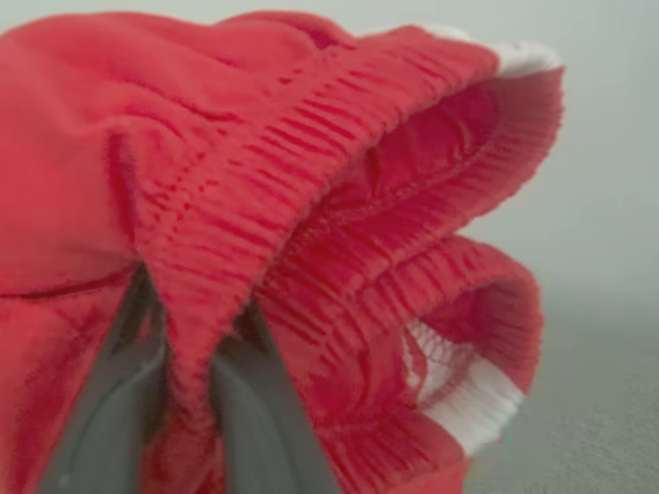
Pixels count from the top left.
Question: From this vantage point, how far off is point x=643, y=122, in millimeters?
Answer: 459 millimeters

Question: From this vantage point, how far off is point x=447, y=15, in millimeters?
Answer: 429 millimeters

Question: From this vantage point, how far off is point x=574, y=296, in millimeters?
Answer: 562 millimeters

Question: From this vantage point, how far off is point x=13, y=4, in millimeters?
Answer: 458 millimeters

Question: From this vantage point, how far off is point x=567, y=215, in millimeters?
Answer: 513 millimeters

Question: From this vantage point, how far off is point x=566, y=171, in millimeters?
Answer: 490 millimeters

